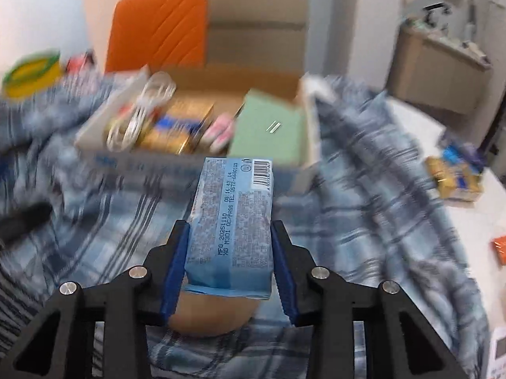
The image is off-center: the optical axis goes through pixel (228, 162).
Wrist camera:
Give the position of the light blue tissue packet in the camera frame (x right, y forward, z up), in m. -> (0.001, 0.101, -0.039)
